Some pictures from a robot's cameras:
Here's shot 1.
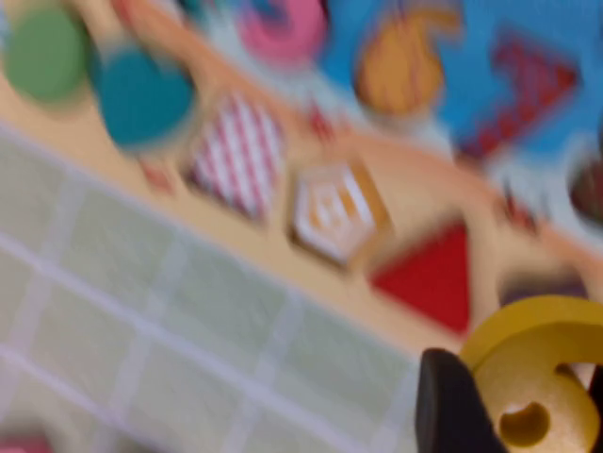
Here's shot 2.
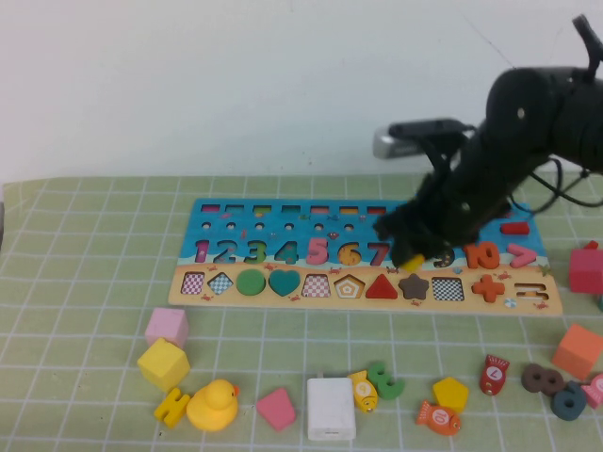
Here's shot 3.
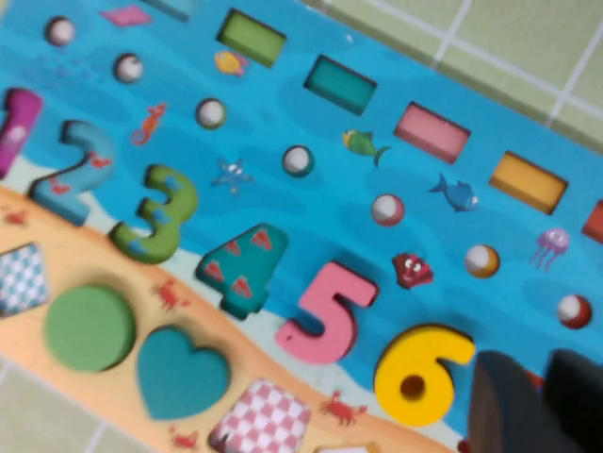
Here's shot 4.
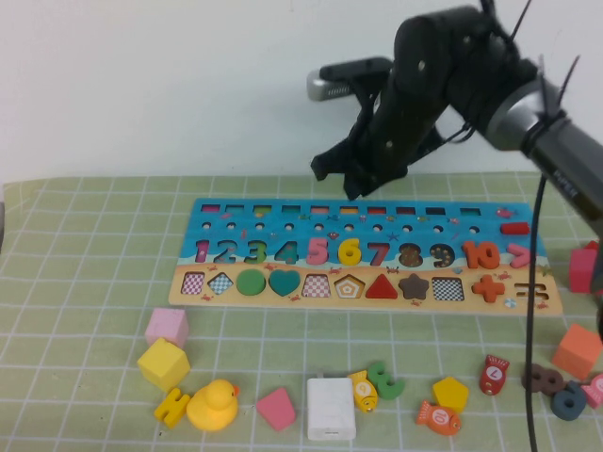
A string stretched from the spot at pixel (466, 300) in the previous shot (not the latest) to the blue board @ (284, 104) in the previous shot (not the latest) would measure 0.11m.
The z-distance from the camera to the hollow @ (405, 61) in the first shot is 0.20m.
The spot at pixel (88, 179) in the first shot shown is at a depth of 0.23m.
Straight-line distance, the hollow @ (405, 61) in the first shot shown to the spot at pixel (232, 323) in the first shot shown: 0.11m.
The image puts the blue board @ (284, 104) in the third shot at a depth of 0.24m.
